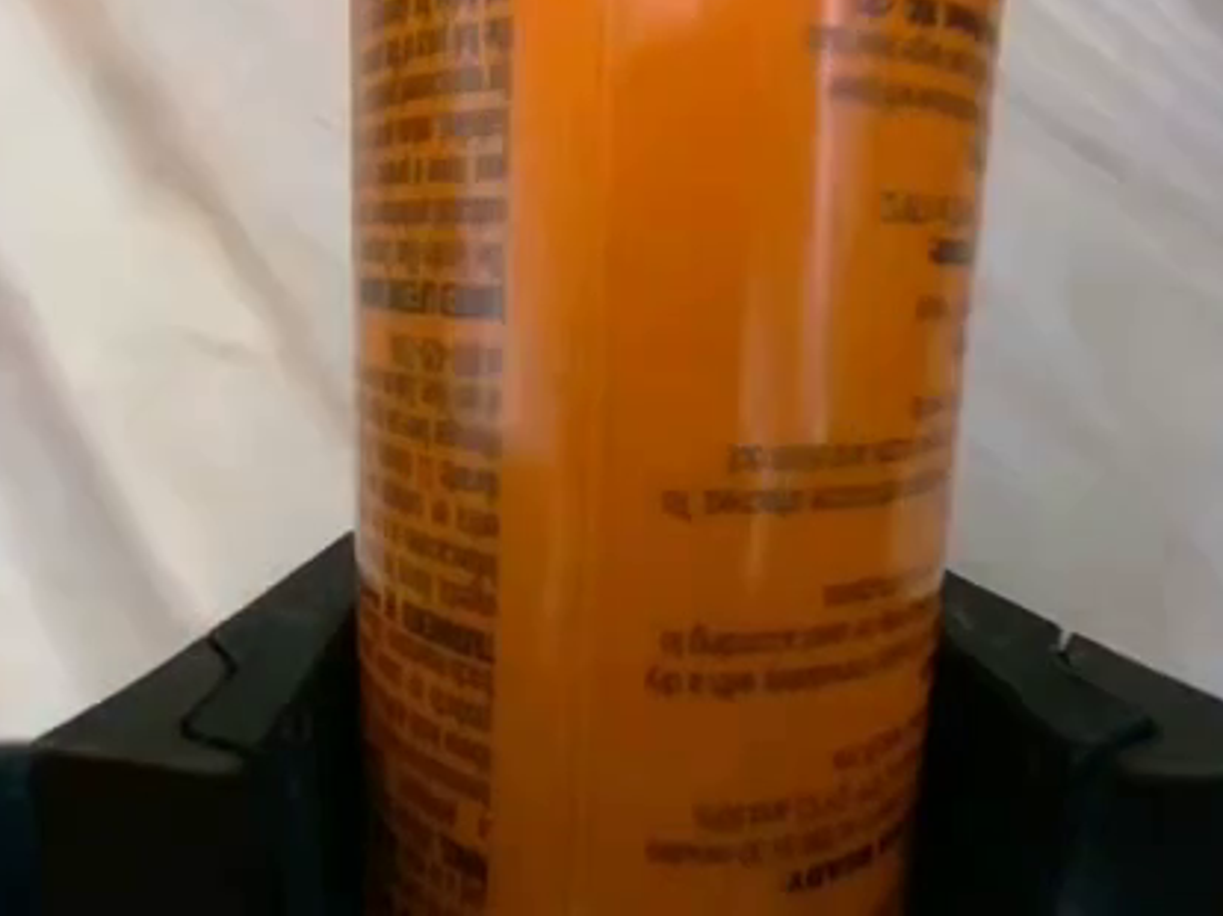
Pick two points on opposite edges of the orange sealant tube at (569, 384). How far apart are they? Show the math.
Physical size ≈ 4.3 cm
Edge pixels: (358, 384), (958, 384)
Size in pixels = 958 − 358 = 600 px
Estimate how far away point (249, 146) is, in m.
0.17
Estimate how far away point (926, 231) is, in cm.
6.3
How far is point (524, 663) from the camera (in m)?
0.06
